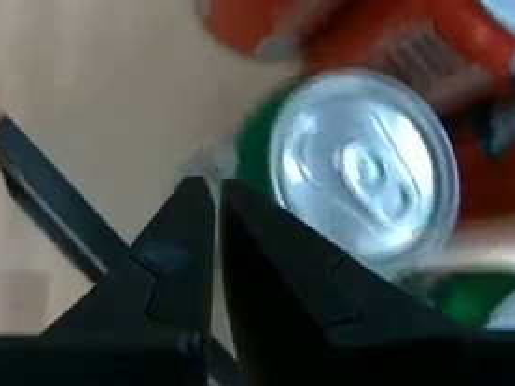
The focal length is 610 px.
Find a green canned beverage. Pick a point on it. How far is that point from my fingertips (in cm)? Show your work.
Where the fingertips would meet: at (229, 210), depth ~ 10.9 cm
Green canned beverage: at (342, 150), depth ~ 16.6 cm
Forward = object depth - fingertip depth = 16.6 - 10.9 = 5.7 cm
Right of the fingertips ~ 3.6 cm
Down from the fingertips ~ -0.7 cm
Total distance = sqrt(forward**2 + right**2 + down**2) = sqrt(5.7**2 + 3.6**2 + (-0.7)**2) = 6.8 cm
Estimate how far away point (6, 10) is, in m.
0.439
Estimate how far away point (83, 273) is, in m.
0.397
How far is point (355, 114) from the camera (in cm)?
17.1
